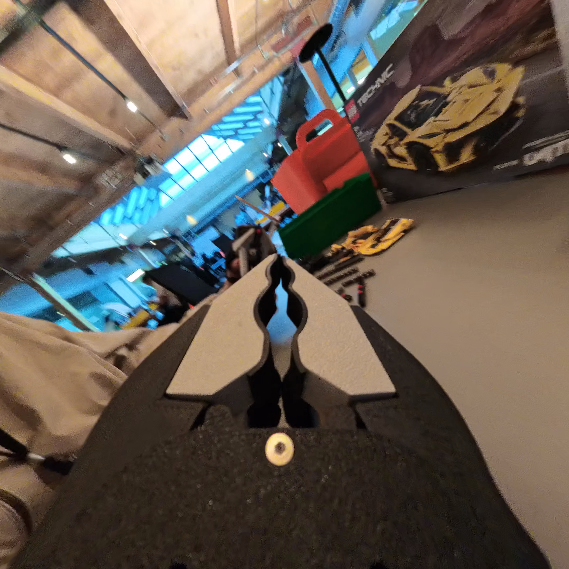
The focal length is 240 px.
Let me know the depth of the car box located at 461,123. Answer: Approx. 0.4 meters
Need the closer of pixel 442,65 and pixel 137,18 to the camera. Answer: Pixel 442,65
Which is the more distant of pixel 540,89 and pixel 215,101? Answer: Pixel 215,101
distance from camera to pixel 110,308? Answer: Approx. 4.1 meters
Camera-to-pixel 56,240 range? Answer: Approx. 4.6 meters
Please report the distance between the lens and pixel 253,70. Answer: Approx. 4.4 meters
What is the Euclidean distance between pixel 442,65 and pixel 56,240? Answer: Approx. 6.3 meters
